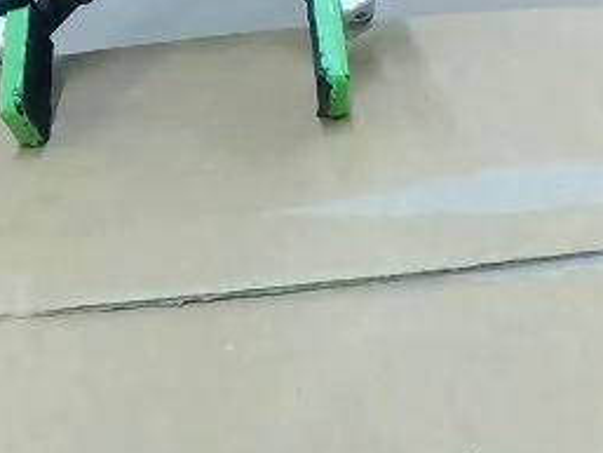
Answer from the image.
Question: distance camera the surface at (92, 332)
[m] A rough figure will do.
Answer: 0.20 metres

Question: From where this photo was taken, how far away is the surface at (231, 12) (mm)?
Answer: 510 millimetres

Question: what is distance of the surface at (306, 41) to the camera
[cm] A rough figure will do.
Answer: 28 centimetres

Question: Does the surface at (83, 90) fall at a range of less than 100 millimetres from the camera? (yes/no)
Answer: No

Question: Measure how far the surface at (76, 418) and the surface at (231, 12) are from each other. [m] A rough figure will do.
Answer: 0.38 metres

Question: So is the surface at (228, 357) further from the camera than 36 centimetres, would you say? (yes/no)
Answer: No

